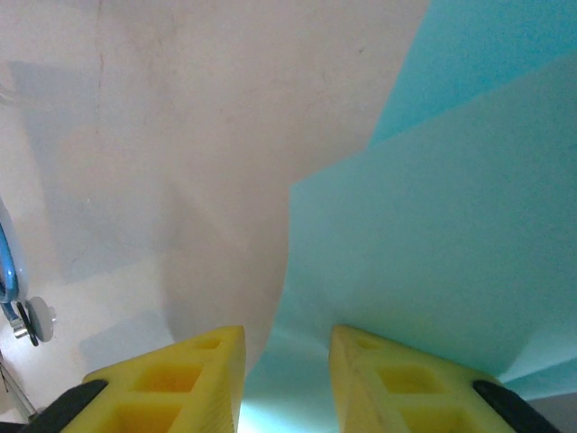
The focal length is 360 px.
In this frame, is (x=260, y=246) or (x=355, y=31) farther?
(x=260, y=246)

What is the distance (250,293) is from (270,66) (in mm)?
67

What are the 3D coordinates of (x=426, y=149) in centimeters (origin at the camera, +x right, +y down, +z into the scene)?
(2.6, -1.3, 6.6)

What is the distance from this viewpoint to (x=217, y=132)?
0.106 meters

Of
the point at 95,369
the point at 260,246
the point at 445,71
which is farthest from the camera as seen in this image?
the point at 95,369

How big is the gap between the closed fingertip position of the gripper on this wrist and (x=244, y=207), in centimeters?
4.1

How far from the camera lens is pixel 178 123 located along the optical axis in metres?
0.117

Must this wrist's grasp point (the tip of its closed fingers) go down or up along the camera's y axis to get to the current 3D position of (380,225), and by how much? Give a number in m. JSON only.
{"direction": "up", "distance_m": 0.032}

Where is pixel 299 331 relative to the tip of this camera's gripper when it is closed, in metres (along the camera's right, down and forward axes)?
(0.002, -0.002, 0.005)

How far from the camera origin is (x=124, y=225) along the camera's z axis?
0.531 feet

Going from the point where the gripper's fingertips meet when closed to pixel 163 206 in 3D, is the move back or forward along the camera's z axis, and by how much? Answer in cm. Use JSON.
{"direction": "forward", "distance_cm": 4.1}

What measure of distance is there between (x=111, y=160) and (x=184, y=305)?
0.072 meters

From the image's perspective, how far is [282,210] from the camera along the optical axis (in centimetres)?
9.6

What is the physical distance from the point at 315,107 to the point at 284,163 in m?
0.017

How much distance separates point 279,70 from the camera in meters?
0.086

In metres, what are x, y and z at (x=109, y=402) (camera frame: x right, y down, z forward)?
(-0.029, 0.031, 0.058)

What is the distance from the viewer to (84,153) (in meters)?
0.173

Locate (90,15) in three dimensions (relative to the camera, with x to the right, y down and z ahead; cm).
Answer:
(-7.8, -7.9, 13.9)

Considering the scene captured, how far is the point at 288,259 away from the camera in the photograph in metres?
0.096

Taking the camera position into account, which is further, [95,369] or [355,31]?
[95,369]

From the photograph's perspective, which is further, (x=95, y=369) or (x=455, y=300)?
(x=95, y=369)

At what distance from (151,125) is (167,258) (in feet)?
0.171

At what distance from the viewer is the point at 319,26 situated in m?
0.077

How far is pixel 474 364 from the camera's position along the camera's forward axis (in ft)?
0.225

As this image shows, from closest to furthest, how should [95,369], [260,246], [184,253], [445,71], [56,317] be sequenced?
[445,71] < [260,246] < [184,253] < [95,369] < [56,317]

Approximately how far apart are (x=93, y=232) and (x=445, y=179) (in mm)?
183

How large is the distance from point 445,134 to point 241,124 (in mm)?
56
